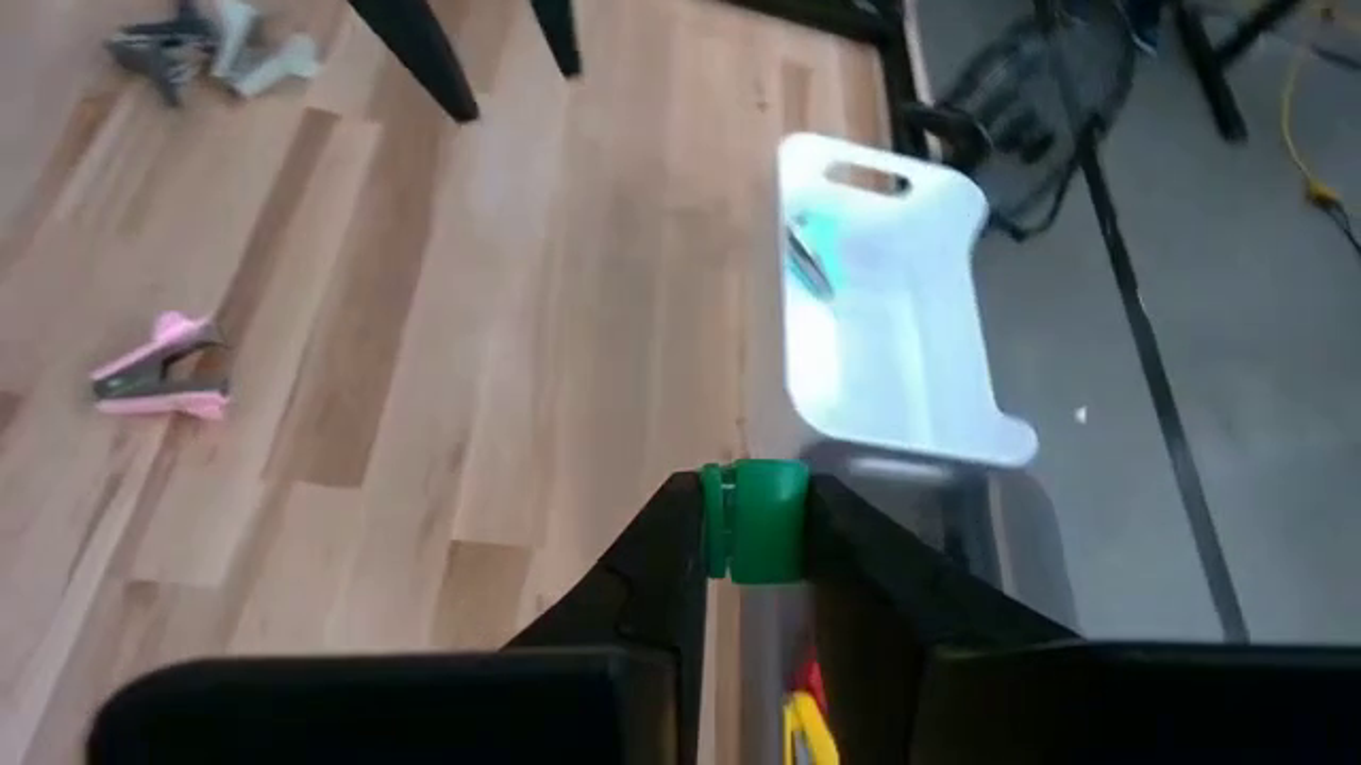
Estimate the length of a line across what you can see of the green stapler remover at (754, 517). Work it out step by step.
True size ≈ 1.7 cm
Opposite edges: (754, 460), (754, 585)
Size in the image = 585 - 460 = 125 px
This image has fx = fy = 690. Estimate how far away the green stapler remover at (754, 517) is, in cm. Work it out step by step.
Distance = focal length · true size / size in the image = 690 · 1.7 / 125 = 9.4 cm
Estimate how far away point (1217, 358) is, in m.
1.912
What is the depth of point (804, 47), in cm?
58.0
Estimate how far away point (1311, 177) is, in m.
2.526
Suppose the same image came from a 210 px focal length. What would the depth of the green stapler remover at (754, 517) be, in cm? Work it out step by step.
Distance = focal length · true size / size in the image = 210 · 1.7 / 125 = 2.9 cm
